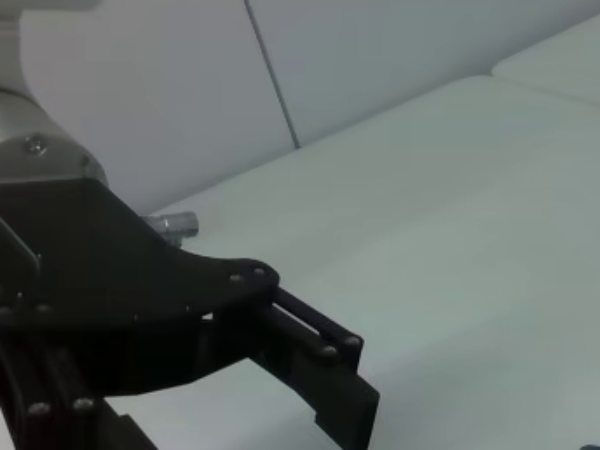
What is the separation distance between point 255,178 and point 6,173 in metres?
0.51

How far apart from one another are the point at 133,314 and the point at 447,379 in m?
0.24

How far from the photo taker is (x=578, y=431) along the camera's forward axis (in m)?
0.44

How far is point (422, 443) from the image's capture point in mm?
475

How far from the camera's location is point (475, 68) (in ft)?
3.14

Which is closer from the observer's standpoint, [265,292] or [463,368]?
[265,292]

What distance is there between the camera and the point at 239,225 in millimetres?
800

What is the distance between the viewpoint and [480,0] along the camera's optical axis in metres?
0.94

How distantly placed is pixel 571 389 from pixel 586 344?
0.117 feet

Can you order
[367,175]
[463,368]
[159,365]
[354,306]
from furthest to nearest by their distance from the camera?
[367,175] > [354,306] > [463,368] > [159,365]

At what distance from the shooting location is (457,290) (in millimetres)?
592

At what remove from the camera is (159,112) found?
88.1 centimetres

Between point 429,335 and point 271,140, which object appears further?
point 271,140

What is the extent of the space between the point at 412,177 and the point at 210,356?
46.1cm

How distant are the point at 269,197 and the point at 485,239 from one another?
24.1 cm

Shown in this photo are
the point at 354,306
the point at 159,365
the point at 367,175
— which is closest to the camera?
the point at 159,365

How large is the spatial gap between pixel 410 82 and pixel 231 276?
2.064ft

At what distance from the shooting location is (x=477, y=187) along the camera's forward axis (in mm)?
712

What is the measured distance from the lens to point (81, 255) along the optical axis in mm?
340

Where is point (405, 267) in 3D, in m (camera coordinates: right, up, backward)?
(0.064, -0.026, -0.640)

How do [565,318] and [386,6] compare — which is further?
[386,6]

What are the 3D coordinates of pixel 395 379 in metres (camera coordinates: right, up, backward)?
(0.048, -0.078, -0.532)

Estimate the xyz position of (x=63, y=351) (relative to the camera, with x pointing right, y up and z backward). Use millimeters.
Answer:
(-66, -36, -307)
